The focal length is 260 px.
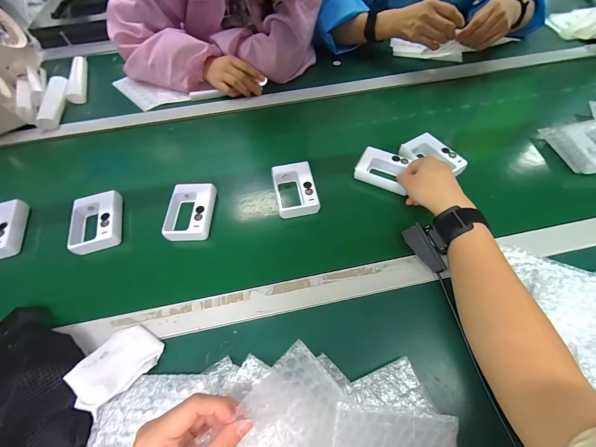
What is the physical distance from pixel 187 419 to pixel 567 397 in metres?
0.317

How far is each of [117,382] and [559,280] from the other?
1.736 feet

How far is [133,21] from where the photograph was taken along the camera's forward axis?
1.842ft

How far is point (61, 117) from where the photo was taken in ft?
1.819

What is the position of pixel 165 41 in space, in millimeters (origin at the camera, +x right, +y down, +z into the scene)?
(-278, -381, 551)

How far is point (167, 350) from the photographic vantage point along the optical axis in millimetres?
322

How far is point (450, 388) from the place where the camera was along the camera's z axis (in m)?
0.293

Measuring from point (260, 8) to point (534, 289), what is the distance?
705 millimetres

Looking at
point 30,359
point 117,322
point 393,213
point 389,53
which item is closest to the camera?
point 30,359

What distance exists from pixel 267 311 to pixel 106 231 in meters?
0.271

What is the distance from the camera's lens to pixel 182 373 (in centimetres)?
30.2

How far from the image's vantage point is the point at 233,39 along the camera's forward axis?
1.946 feet

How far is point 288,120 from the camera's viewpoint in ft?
2.348

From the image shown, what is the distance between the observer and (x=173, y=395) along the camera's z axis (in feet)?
0.937

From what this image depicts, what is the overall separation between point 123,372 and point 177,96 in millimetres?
548

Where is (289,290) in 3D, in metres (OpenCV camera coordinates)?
(-0.011, 0.091, 0.359)

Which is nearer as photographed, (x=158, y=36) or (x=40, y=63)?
(x=158, y=36)

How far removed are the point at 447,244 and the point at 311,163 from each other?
481 mm

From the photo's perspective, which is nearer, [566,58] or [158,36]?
[158,36]

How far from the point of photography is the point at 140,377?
0.969 feet

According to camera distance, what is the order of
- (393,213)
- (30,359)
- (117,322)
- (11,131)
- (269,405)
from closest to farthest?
(269,405) < (30,359) < (117,322) < (393,213) < (11,131)

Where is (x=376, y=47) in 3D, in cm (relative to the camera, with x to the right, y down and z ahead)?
(19.9, -44.6, 66.5)

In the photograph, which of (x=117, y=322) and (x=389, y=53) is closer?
(x=117, y=322)
